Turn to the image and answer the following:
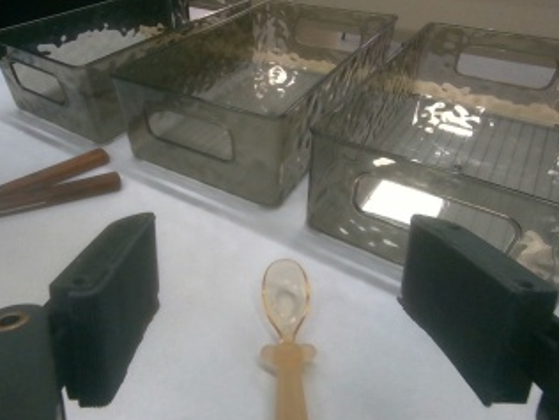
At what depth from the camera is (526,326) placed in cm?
7.3

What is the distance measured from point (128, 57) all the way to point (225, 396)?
0.293m

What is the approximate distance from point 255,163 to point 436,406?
0.174 metres

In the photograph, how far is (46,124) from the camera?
0.379 metres

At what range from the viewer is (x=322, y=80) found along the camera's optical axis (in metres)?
0.283

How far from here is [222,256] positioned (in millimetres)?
254

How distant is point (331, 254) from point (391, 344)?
6.9 centimetres

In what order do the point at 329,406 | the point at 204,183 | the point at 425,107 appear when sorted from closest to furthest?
the point at 329,406, the point at 204,183, the point at 425,107

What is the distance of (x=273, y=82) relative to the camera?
46.1 cm

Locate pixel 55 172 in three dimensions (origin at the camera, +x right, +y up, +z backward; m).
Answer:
(-0.186, 0.031, -0.303)

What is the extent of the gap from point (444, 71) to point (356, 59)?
13.1cm

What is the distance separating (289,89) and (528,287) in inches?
16.02

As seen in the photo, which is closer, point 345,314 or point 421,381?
point 421,381

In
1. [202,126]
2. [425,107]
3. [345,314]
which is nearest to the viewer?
[345,314]

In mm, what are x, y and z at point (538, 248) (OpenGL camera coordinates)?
(125, -19, -197)

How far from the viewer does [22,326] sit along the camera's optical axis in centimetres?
5.9

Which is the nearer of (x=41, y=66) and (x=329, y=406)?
(x=329, y=406)

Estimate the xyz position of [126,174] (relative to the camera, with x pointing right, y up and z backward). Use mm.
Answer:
(-132, 31, -320)

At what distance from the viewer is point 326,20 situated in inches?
17.51

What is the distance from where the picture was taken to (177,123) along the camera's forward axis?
0.296m

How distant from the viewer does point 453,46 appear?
39.8 cm

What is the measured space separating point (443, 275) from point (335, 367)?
0.420 ft

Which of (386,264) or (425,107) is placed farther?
(425,107)
